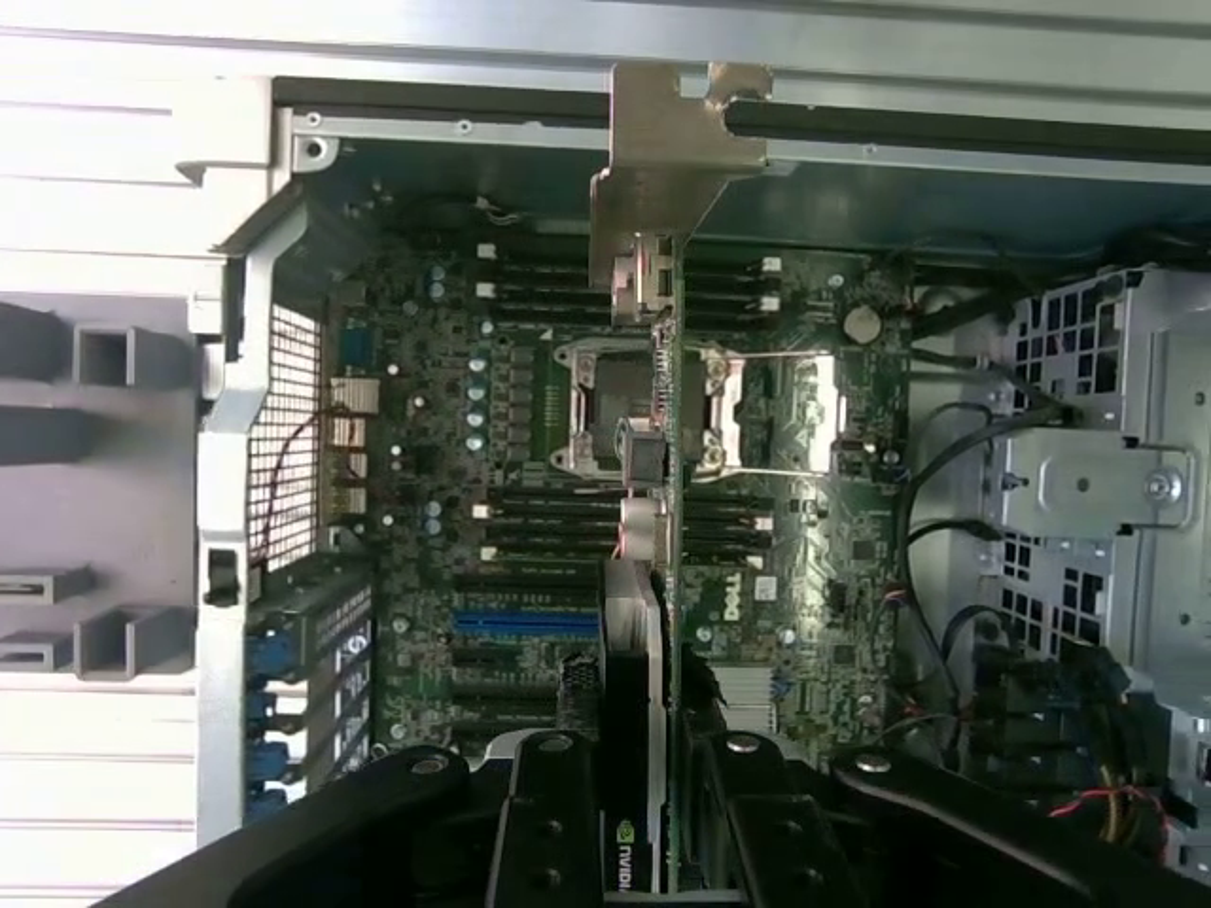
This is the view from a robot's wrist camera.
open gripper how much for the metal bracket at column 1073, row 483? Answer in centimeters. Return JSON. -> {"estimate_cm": 4.7}
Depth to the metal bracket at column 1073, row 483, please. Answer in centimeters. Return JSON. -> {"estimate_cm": 32.9}
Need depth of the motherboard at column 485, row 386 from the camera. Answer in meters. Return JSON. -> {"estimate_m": 0.397}
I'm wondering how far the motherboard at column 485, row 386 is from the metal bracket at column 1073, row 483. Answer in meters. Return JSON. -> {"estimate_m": 0.285}
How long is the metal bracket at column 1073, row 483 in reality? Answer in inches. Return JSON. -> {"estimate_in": 3.4}
